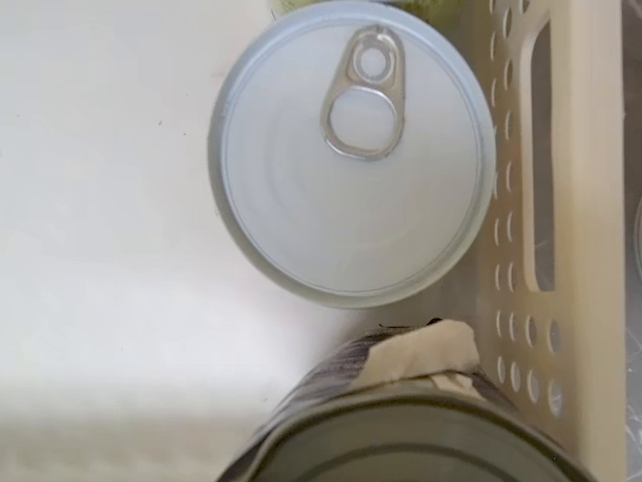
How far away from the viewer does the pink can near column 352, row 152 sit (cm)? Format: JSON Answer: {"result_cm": 14.1}
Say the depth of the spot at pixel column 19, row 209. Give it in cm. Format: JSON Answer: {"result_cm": 20.8}
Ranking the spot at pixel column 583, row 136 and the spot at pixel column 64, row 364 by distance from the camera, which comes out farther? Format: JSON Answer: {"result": "spot at pixel column 64, row 364"}
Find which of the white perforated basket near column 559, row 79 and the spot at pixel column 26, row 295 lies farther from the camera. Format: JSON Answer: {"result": "spot at pixel column 26, row 295"}
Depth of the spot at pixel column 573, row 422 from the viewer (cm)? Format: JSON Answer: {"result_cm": 12.0}
